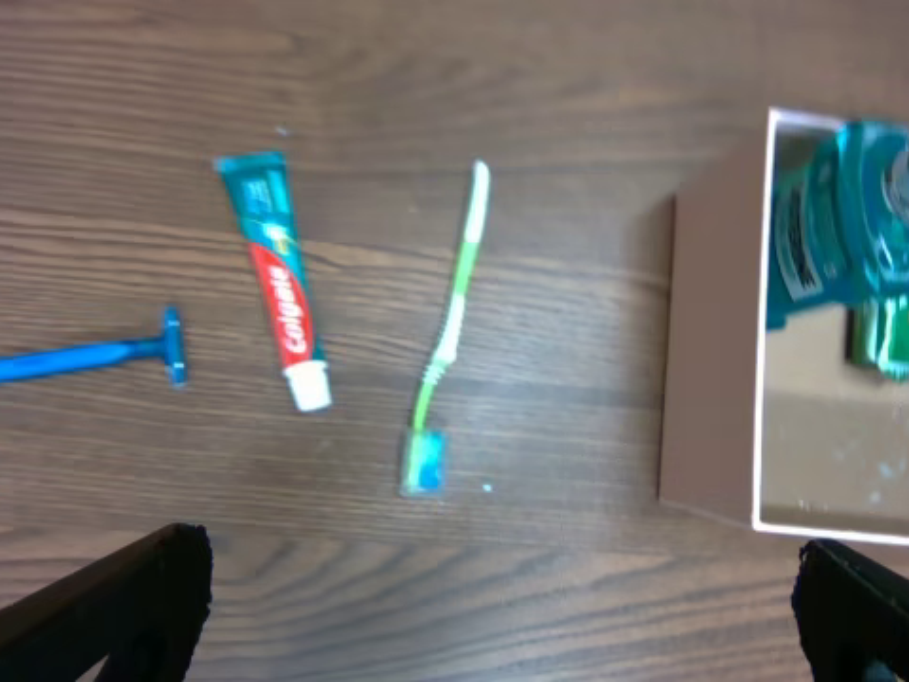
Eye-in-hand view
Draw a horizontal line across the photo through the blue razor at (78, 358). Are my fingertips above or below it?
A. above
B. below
B
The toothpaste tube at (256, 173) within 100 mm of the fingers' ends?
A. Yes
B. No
B
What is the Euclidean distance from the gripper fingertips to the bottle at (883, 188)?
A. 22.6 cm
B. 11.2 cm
A
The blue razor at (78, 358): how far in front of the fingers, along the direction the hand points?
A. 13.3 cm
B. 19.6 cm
B
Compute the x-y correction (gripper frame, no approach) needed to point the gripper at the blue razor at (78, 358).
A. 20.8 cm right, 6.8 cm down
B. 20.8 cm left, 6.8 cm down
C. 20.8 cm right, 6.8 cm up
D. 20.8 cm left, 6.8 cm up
B
